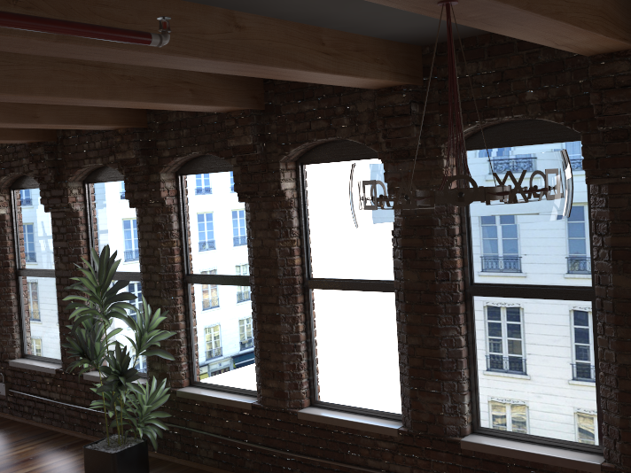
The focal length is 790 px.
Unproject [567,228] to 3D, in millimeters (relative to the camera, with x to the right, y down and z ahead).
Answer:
(1610, -49, 5034)

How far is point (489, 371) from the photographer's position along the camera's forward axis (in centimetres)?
545

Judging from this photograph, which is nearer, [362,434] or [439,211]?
[439,211]

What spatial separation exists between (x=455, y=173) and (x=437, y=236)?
9.66 feet

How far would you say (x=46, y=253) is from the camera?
8.82 meters

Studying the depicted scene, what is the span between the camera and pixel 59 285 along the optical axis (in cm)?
836

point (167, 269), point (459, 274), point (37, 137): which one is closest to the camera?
point (459, 274)

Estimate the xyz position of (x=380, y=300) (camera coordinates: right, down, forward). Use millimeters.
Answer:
(493, 485, 5968)

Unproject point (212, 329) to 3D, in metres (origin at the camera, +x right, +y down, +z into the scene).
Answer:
(-0.94, 0.84, 7.17)

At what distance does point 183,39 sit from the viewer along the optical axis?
3.66m

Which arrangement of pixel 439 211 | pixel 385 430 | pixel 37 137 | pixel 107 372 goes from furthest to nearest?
pixel 37 137 > pixel 107 372 > pixel 385 430 > pixel 439 211

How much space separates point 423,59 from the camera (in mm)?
5309

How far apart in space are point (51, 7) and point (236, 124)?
313cm

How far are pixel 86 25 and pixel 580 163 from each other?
3.41 metres

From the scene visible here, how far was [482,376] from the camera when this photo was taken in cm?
548

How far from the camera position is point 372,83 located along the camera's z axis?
199 inches

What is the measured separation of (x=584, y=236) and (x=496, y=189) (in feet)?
8.85

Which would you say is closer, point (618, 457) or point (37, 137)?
point (618, 457)

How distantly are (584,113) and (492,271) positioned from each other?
1.27 meters

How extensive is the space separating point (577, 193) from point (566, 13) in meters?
1.76

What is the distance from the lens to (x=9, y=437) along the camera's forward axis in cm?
847

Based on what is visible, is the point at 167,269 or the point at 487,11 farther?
the point at 167,269

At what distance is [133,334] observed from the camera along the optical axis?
7.91m
